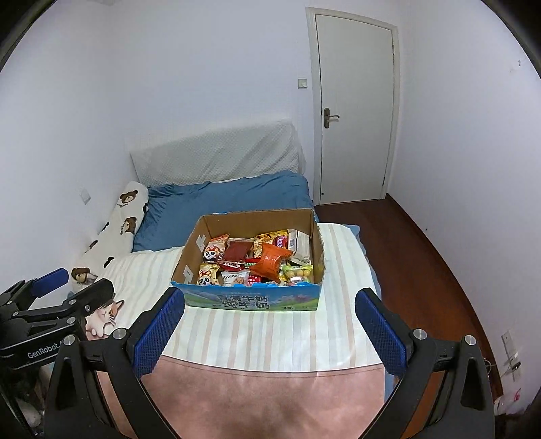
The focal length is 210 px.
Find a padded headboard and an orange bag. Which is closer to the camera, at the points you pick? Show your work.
Padded headboard: at (216, 155), depth ≈ 174.2 cm
Orange bag: at (270, 262), depth ≈ 51.1 cm
Comparison: 51.1 < 174.2
Closer to the camera: orange bag
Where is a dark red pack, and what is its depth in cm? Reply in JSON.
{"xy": [238, 250], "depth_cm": 58.1}
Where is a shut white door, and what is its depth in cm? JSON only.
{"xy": [355, 108], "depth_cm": 144.3}
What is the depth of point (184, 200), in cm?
170.5
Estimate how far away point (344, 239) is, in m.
0.64
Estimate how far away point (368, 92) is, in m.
1.34
